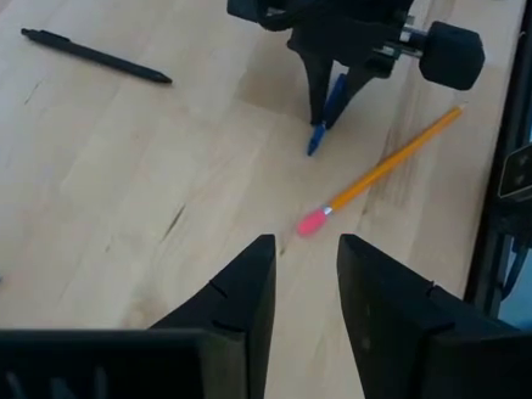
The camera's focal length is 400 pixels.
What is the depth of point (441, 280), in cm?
31.3
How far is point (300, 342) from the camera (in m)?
0.289
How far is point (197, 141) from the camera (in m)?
0.337
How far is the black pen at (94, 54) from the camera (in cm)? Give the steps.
Real size ≈ 14.6 cm
Edges: (22, 30), (171, 81)
Size in pixels = sqrt((171 - 22)^2 + (81 - 30)^2) = 157 px
Depth = focal length * real size / size in pixels = 400 * 14.6 / 157 = 37.2 cm
